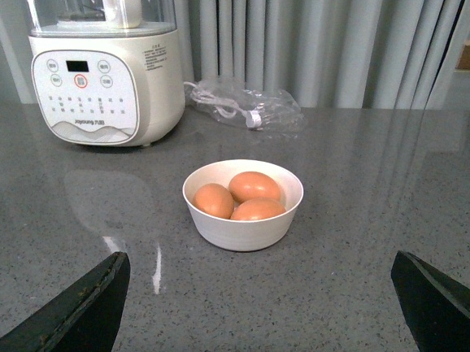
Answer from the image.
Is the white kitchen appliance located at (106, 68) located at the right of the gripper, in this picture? no
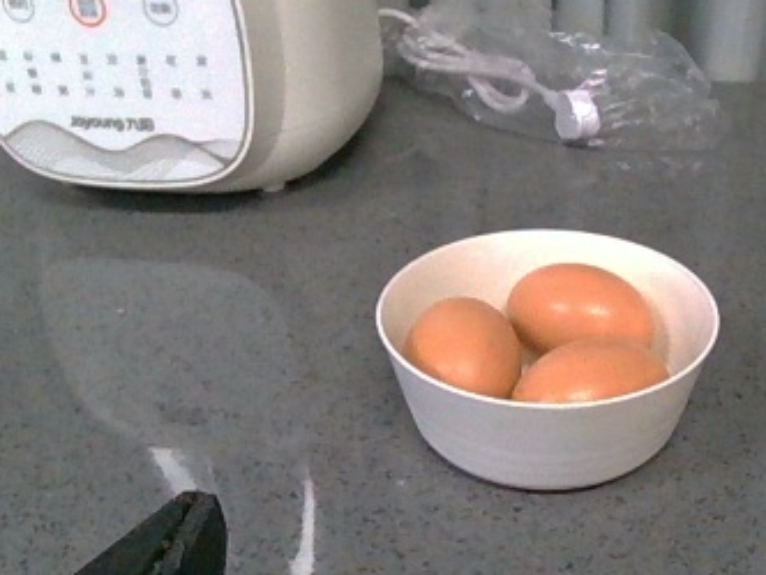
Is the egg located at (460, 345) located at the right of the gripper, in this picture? no
